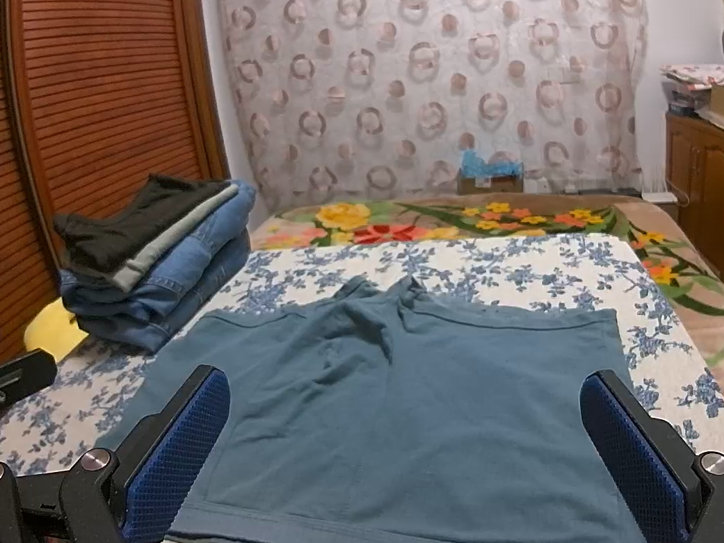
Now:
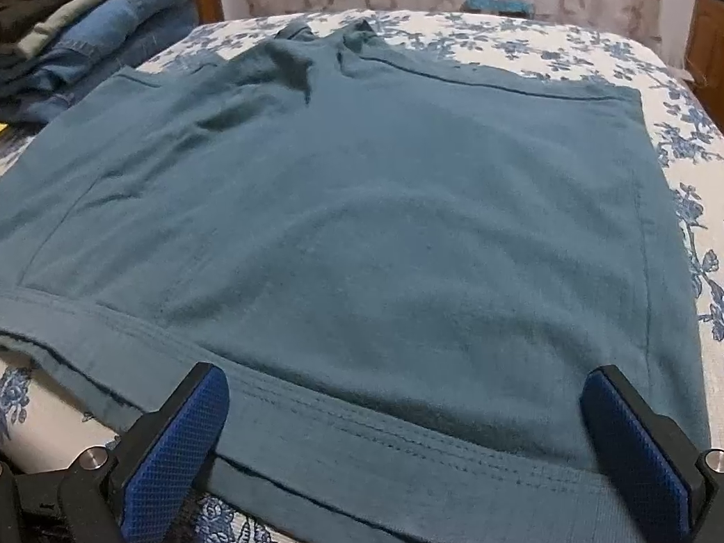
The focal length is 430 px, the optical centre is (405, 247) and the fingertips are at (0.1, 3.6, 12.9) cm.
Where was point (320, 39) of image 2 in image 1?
[379, 294]
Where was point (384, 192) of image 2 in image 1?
[461, 431]
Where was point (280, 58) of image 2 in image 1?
[356, 318]
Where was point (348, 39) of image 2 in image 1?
[404, 299]
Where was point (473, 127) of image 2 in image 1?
[507, 374]
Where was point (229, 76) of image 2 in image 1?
[318, 331]
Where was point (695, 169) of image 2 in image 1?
[655, 363]
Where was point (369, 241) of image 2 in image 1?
[460, 463]
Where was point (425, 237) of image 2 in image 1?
[491, 456]
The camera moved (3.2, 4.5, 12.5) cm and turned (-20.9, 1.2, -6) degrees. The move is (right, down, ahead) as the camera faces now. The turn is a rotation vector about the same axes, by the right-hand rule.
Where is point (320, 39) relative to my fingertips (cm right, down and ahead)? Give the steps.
Match in image 1: (379, 294)
Lens distortion: too large to triangulate
Estimated depth ≈ 28.2 cm
Right of the camera ≈ -6.2 cm
Down from the camera ≈ -15.1 cm
Offset = (right, down, depth) − fingertips = (-6.2, -15.1, 28.2) − (0.1, 3.6, 12.9) = (-6.3, -18.7, 15.3) cm
Would closing now pinch that exact spot? no
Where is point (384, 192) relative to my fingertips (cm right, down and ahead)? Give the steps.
Match in image 1: (461, 431)
Lens distortion: too large to triangulate
Estimated depth ≈ 17.0 cm
Right of the camera = (x − centre x) × depth / focal length = (384 − 405) × 17.0 / 430 = -0.8 cm
Down from the camera = (y − centre y) × depth / focal length = (192 − 247) × 17.0 / 430 = -2.2 cm
Offset = (right, down, depth) − fingertips = (-0.8, -2.2, 17.0) − (0.1, 3.6, 12.9) = (-0.9, -5.8, 4.1) cm
Would closing now pinch that exact spot? no
